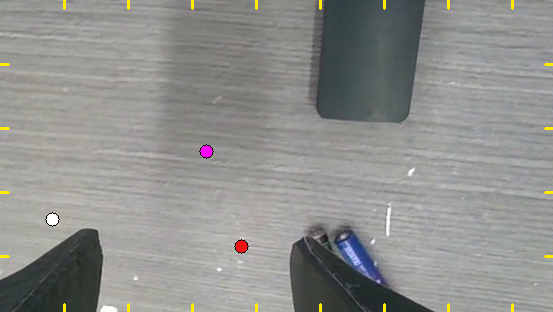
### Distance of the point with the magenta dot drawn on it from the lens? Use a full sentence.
The estimated depth of the point with the magenta dot drawn on it from the camera is 240 millimeters.

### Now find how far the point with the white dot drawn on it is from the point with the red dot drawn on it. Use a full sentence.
distance from the point with the red dot drawn on it to the point with the white dot drawn on it is roughly 99 millimeters

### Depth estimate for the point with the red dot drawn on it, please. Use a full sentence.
The camera sees the point with the red dot drawn on it at a depth of 251 millimeters.

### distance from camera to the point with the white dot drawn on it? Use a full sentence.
The distance between the camera and the point with the white dot drawn on it comes out to 250 millimeters.

